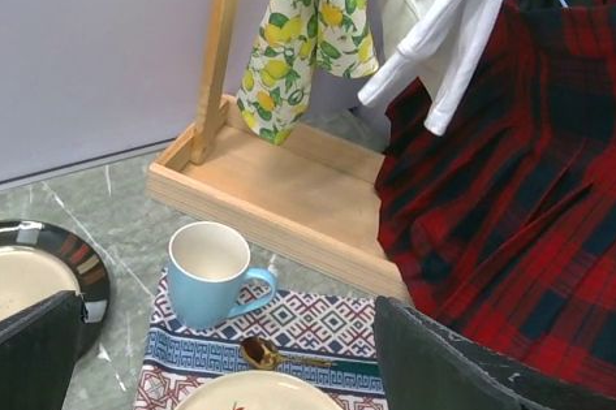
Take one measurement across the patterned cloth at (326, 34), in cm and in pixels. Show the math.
Actual span: about 10.5 cm
Endpoints: (265, 15), (374, 50)
Span in the image = sqrt((374 - 265)^2 + (50 - 15)^2) = 114 px
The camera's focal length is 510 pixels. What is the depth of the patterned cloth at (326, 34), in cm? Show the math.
Depth = focal length * actual span / span in the image = 510 * 10.5 / 114 = 47.0 cm
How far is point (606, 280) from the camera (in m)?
0.381
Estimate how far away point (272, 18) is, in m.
0.445
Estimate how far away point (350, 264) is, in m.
0.639
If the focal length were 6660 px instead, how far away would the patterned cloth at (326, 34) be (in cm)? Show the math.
Depth = focal length * actual span / span in the image = 6660 * 10.5 / 114 = 613.4 cm
